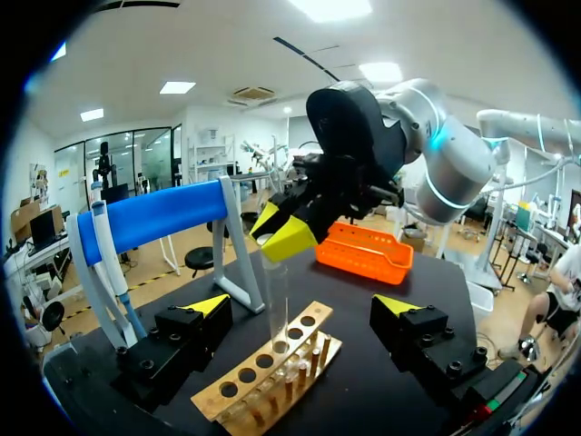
Pixel x=226, y=246 sits 231 cm from the camera.
The distance between the lens and pixel x=304, y=165 is 20 cm.
The range from the camera to pixel x=240, y=336 is 31 cm.
